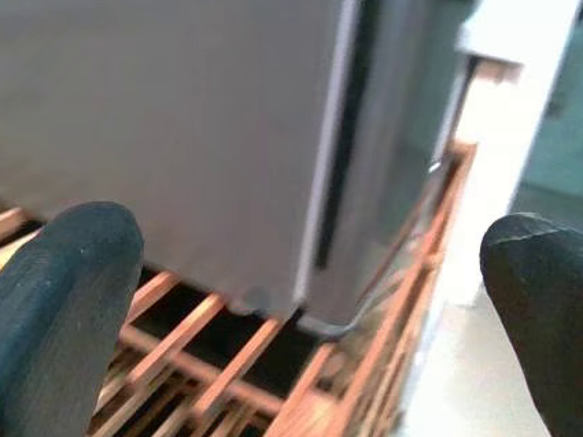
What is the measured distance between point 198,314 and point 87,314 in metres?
0.326

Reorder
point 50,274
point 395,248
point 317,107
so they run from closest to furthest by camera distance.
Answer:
point 50,274 → point 317,107 → point 395,248

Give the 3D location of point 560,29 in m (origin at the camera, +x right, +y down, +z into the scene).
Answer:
(0.551, -0.388, 1.138)

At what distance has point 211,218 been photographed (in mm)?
380

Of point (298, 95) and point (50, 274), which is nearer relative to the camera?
point (50, 274)

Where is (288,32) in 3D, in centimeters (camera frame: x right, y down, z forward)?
(-0.1, -9.8, 28.9)

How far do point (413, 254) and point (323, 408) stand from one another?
9.45 inches

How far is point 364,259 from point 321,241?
0.115 ft

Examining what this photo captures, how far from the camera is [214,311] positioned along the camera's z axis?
1.348ft

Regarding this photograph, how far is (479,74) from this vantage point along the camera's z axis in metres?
0.758

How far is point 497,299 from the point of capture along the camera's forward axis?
0.100m

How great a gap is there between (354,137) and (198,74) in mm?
100

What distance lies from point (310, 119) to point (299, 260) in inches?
3.90

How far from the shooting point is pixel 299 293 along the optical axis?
0.379m

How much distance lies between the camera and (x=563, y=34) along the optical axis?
1141 millimetres

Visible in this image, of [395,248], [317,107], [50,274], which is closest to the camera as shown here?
[50,274]

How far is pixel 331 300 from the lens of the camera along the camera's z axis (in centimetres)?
37.9

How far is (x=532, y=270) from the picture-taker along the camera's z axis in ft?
0.291

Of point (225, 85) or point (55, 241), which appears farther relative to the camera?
point (225, 85)

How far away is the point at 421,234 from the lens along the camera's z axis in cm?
58.1

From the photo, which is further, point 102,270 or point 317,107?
point 317,107

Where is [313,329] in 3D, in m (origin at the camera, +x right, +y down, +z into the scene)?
(0.015, 0.076, 0.392)

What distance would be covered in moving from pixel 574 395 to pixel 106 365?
70 mm
